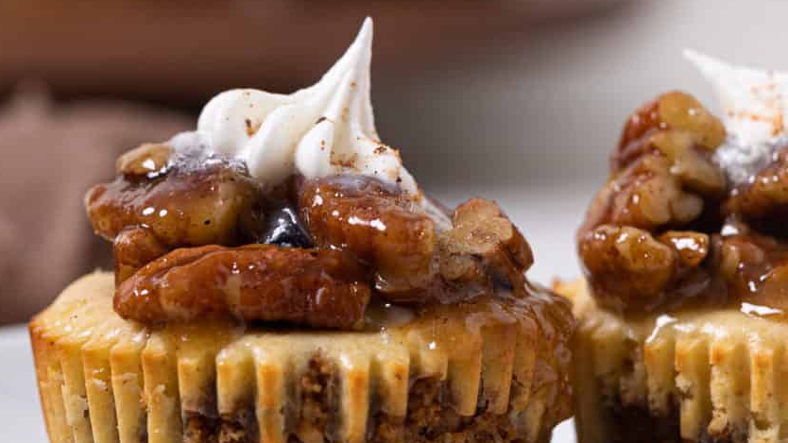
(1) I'm about to grab the whipped cream swirl at column 305, row 127. How wide is it, in millimetres? Tell me briefly.
Solution: Somewhere near 24 mm.
(2) I'd like the real length of the candied pecan half at column 248, row 288, please. (in millimetres) Tell me briefly.
Solution: My estimate is 30 mm.
